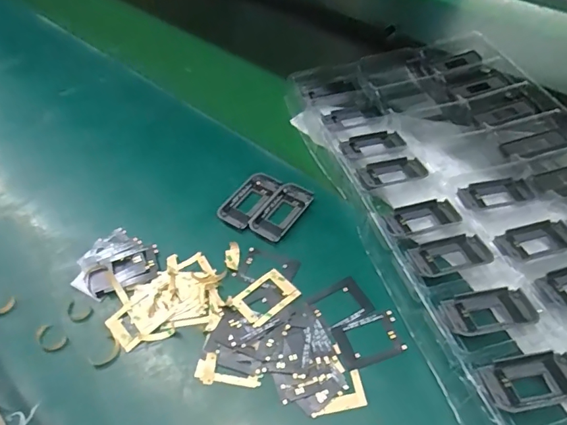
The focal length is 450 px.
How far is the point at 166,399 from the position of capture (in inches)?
14.32

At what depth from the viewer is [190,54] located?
2.369 feet

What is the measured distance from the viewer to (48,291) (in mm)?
436

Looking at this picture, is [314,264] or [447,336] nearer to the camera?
[447,336]

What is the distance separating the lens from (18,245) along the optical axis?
485 millimetres

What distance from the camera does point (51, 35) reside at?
2.536 feet

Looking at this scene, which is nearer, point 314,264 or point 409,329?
point 409,329

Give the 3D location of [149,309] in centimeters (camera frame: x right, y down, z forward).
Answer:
(-12.3, 8.9, 41.2)

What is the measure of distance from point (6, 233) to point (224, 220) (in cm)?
24.8

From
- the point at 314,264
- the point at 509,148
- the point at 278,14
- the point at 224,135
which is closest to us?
the point at 314,264

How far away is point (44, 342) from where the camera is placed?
39.9cm

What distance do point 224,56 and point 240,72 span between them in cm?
4.0

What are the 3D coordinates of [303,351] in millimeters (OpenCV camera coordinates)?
(17, 115, 375)

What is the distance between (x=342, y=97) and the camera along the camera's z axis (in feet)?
1.930

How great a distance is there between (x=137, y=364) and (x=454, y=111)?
464 mm

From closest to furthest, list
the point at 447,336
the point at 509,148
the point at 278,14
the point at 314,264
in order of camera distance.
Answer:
the point at 447,336, the point at 314,264, the point at 509,148, the point at 278,14

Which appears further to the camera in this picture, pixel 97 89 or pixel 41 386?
pixel 97 89

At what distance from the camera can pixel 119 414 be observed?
0.358m

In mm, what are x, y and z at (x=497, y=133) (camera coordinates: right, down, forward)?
(251, -92, 531)

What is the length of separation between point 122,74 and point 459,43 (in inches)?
19.25

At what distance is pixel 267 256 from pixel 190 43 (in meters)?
0.455

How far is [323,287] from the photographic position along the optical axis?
415 millimetres

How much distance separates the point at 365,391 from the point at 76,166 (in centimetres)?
45.2
